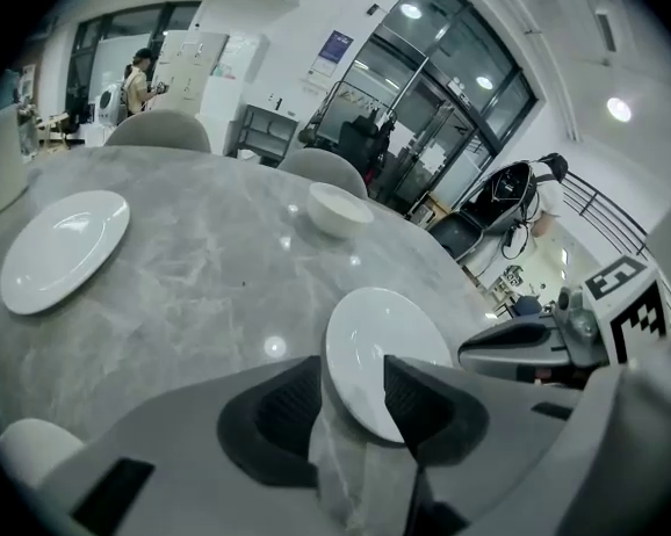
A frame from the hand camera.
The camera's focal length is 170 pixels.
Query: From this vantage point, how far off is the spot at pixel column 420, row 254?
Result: 14.8 inches or so.
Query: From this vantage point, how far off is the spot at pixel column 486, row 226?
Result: 28.7 inches or so.
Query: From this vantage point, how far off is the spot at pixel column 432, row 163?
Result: 117.0 inches or so.
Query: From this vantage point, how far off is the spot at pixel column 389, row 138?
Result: 91.6 inches or so.
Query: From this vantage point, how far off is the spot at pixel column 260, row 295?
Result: 5.7 inches or so.
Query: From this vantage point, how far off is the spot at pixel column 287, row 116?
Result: 81.1 inches or so.
